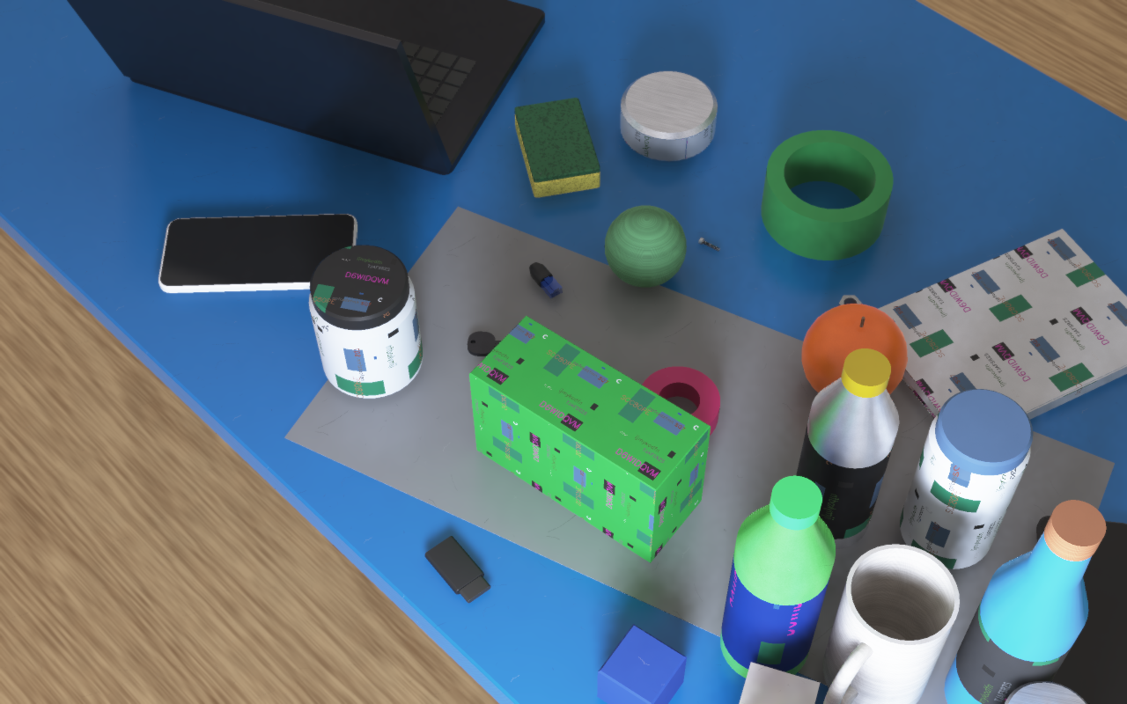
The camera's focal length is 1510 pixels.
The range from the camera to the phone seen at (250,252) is 1.26 meters.
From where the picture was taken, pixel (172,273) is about 1.25 meters away.
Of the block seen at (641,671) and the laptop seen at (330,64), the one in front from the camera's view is the block.
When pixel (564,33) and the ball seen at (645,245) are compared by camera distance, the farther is pixel (564,33).
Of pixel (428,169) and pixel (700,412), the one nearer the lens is pixel (700,412).
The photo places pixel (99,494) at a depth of 2.23 meters.
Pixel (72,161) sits 1.34 meters from the camera.
